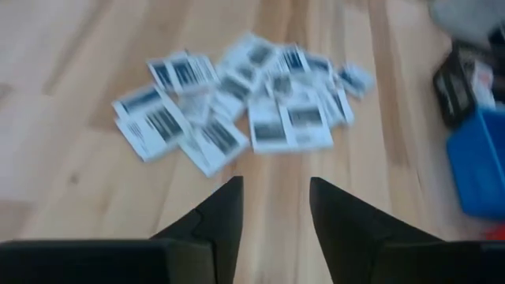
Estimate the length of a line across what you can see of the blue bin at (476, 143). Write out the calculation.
Actual span ≈ 10.9 cm
Edge pixels: (476, 111), (476, 215)
Span in pixels = 215 - 111 = 104 px
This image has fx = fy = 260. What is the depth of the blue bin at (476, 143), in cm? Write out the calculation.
Distance = focal length * actual span / span in pixels = 260 * 10.9 / 104 = 27.2 cm
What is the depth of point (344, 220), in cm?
7.4
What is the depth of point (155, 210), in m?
0.216
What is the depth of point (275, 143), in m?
0.267
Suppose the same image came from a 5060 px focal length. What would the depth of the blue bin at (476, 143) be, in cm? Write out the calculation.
Distance = focal length * actual span / span in pixels = 5060 * 10.9 / 104 = 530.3 cm
